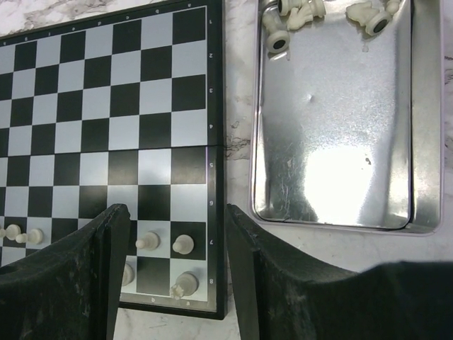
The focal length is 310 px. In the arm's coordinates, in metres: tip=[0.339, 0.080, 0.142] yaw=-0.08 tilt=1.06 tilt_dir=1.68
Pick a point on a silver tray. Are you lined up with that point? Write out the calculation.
Silver tray: at (346, 150)
Going straight down, the gripper lands at: (225, 214)
Error right in the picture ≈ 0.097 m
Error up in the picture ≈ 0.049 m
Picture right, in the arm's axes = (cos(yaw), sin(yaw)) = (cos(-0.08), sin(-0.08)) = (0.997, -0.080)
Picture up, in the arm's axes = (-sin(yaw), cos(yaw)) = (0.080, 0.997)
Move = error right * picture right + error up * picture up = 0.097 * (0.997, -0.080) + 0.049 * (0.080, 0.997) = (0.101, 0.041) m
Target = tip + move = (0.339, 0.080) + (0.101, 0.041) = (0.440, 0.121) m
Distance to move = sqrt(0.101^2 + 0.041^2) = 0.109 m
Lined up (within 0.02 m)? 0.109 >= 0.02, so no
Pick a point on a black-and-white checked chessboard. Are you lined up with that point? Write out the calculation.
Black-and-white checked chessboard: at (102, 134)
Going straight down, the gripper lands at: (225, 214)
Error right in the picture ≈ -0.115 m
Error up in the picture ≈ 0.077 m
Picture right, in the arm's axes = (cos(yaw), sin(yaw)) = (cos(-0.08), sin(-0.08)) = (0.997, -0.080)
Picture up, in the arm's axes = (-sin(yaw), cos(yaw)) = (0.080, 0.997)
Move = error right * picture right + error up * picture up = -0.115 * (0.997, -0.080) + 0.077 * (0.080, 0.997) = (-0.108, 0.086) m
Target = tip + move = (0.339, 0.080) + (-0.108, 0.086) = (0.231, 0.166) m
Distance to move = sqrt((-0.108)^2 + 0.086^2) = 0.138 m
Lined up (within 0.02 m)? 0.138 >= 0.02, so no
